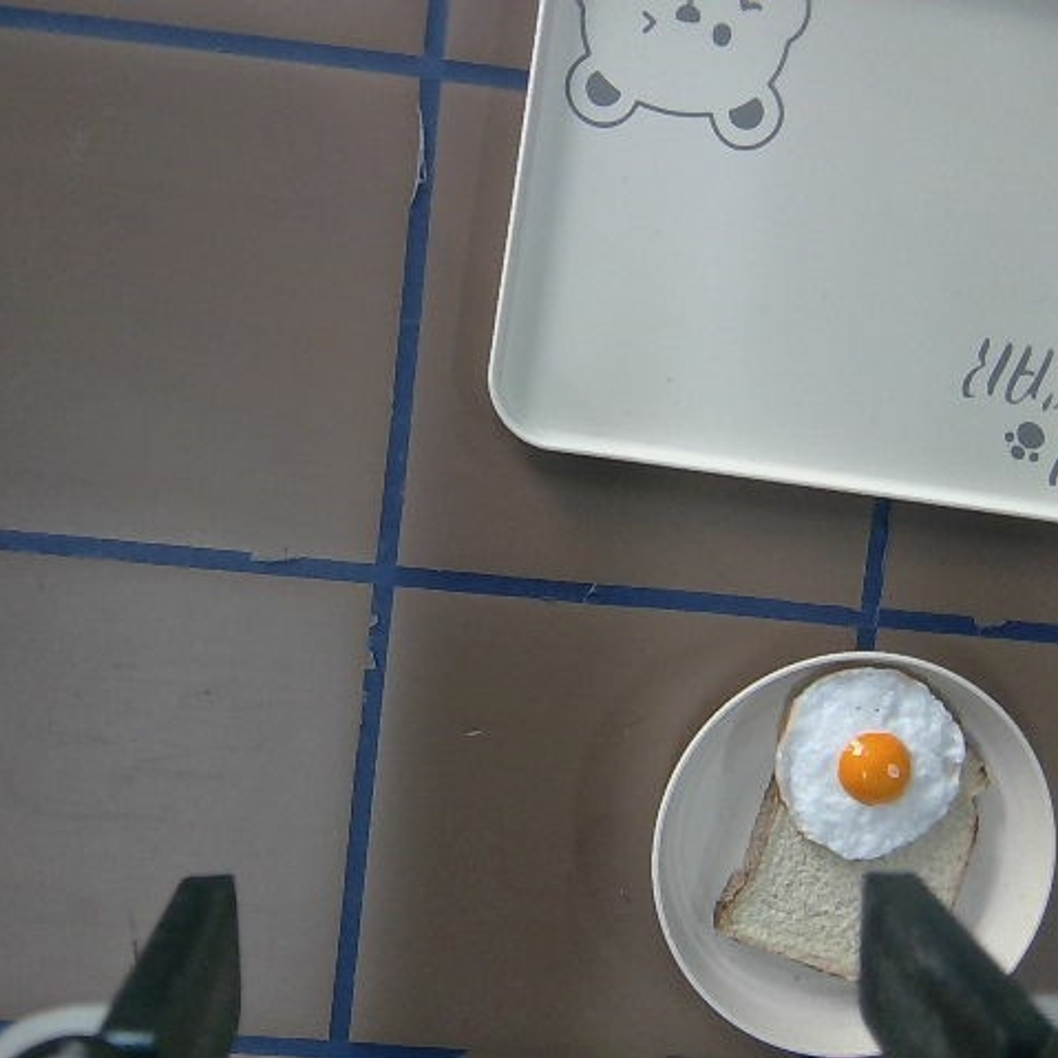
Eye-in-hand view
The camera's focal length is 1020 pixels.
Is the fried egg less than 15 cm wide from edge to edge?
yes
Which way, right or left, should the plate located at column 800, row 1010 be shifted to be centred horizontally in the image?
left
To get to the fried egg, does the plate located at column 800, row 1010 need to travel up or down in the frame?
up
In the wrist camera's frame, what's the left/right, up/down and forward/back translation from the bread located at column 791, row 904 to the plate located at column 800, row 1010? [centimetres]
0.8 cm to the right, 5.7 cm down and 1.2 cm forward
